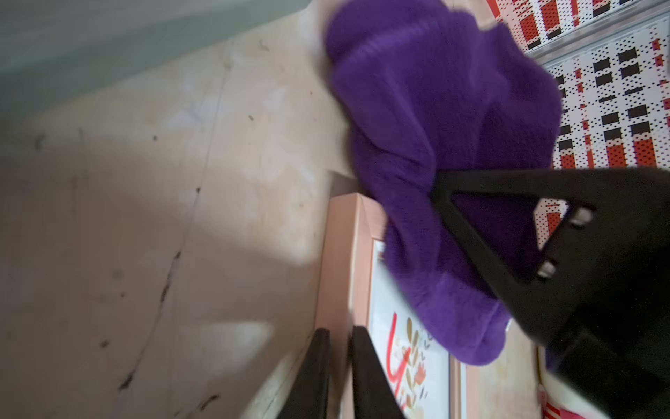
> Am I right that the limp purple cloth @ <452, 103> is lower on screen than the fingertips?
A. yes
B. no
B
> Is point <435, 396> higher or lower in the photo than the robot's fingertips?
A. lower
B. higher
A
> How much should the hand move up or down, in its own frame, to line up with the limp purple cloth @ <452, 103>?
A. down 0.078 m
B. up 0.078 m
B
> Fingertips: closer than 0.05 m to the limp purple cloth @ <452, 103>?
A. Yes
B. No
B
